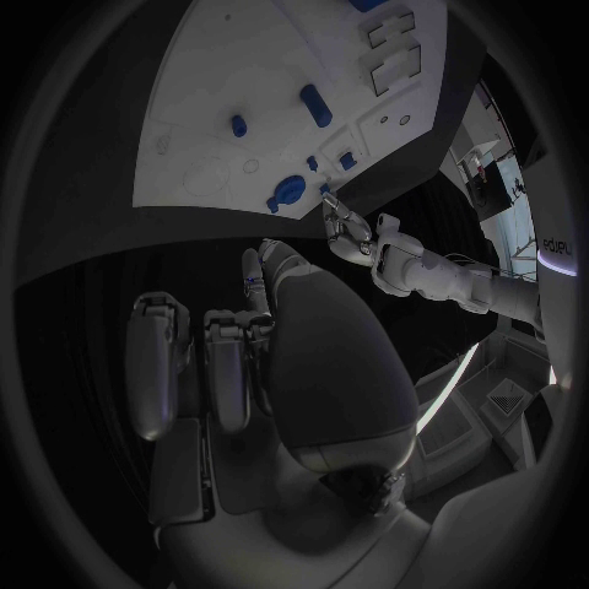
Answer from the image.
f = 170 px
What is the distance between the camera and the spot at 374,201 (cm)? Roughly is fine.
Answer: Approximately 57 centimeters.
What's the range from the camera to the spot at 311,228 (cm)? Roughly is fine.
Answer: About 60 centimeters.
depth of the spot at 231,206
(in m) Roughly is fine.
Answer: I'd say 0.27 meters.
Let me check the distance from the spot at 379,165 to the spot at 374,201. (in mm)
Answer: Roughly 287 millimeters.
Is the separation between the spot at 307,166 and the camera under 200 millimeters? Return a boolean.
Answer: false
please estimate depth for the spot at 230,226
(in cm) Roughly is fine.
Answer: The camera is 33 centimeters from the spot at 230,226.
